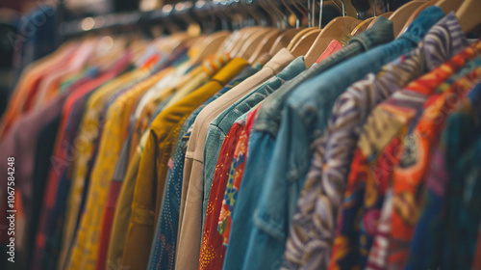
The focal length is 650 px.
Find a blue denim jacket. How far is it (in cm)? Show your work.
Location: (233, 116)
Edge pixels: (202, 229), (296, 58)
Size in the image = sqrt((296 - 202)**2 + (229 - 58)**2) = 195 px
Real size ~ 49.3 cm
Distance = focal length * real size / size in the image = 650 * 49.3 / 195 = 164.3 cm
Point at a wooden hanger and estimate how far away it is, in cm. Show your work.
Location: (330, 35)
Edge pixels: (304, 59), (353, 17)
Size in the image = sqrt((353 - 304)**2 + (59 - 17)**2) = 65 px
Real size ~ 17.1 cm
Distance = focal length * real size / size in the image = 650 * 17.1 / 65 = 171.0 cm
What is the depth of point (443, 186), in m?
1.24
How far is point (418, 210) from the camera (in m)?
1.25
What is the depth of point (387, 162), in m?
1.29
